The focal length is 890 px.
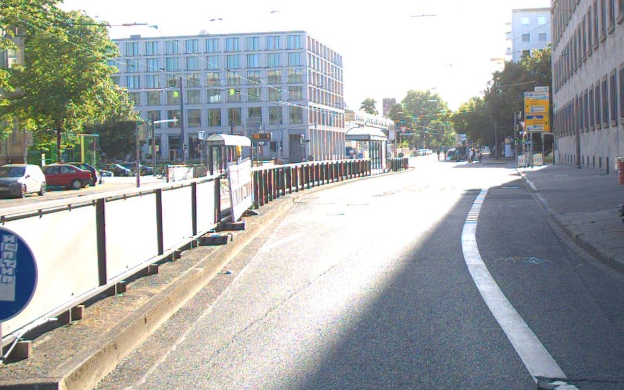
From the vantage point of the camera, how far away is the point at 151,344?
290 inches

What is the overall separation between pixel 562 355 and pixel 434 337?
113 cm

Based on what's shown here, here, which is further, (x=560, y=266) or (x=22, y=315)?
(x=560, y=266)

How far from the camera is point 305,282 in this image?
1074 centimetres

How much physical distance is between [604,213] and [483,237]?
13.3 feet

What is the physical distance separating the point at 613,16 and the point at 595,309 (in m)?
32.5

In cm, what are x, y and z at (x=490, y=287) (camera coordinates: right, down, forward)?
(201, 100, 999)

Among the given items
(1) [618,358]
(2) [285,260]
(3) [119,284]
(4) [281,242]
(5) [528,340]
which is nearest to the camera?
(1) [618,358]

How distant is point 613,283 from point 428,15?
1725 inches

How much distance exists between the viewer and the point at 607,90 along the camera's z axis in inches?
1643

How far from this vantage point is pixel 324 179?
136ft

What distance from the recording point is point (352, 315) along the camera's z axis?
851cm

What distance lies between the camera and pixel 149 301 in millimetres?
8257

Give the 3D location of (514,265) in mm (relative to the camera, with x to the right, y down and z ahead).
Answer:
(2722, 915, 11859)

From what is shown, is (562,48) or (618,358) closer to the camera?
(618,358)

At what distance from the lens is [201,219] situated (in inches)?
549

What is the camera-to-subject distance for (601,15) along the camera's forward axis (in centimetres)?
4303

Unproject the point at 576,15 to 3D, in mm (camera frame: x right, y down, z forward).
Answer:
(17586, -11420, 57730)

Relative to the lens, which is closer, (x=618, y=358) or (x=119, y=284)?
(x=618, y=358)

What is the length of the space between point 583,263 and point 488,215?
324 inches

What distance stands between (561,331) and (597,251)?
5.96 metres

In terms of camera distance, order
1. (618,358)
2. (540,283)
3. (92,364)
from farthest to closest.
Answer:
(540,283), (618,358), (92,364)

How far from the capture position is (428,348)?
707cm
